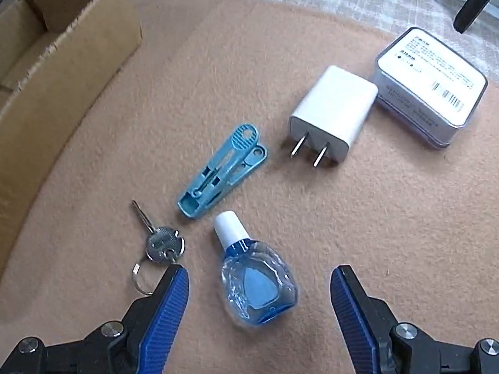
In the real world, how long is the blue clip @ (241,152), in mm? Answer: 55 mm
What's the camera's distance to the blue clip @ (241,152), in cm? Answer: 14.2 cm
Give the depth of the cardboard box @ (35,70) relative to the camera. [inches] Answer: 4.8 in
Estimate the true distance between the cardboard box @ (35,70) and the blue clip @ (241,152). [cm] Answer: 12.7 cm
